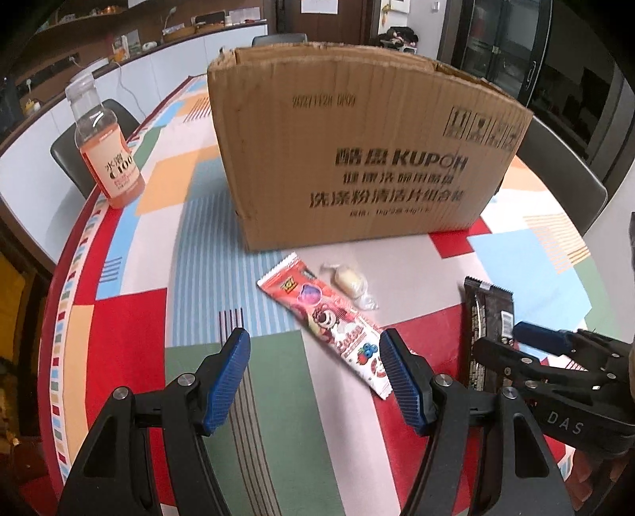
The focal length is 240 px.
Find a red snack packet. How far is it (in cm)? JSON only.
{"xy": [337, 325], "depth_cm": 16.5}
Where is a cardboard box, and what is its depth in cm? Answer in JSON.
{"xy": [357, 151], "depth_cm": 13.3}
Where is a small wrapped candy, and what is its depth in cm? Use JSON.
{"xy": [349, 284], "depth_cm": 18.3}
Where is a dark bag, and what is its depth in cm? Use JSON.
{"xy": [486, 317], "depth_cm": 16.1}
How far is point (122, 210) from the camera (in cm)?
24.6
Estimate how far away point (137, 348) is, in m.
0.157
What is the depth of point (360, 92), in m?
0.099
